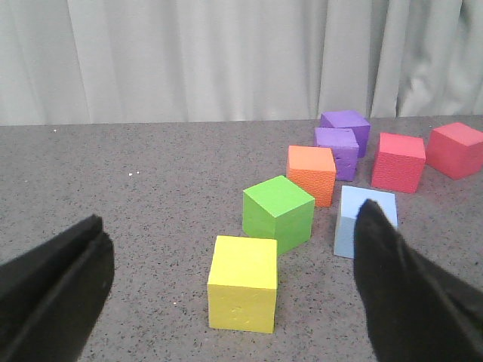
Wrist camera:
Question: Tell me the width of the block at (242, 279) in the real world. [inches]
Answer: Best guess: 2.3 inches.

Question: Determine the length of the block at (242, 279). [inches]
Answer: 3.3 inches.

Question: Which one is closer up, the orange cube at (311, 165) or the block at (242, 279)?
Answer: The block is the nearer one.

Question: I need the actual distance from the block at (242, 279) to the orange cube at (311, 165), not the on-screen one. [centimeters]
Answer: I get 21.0 centimeters.

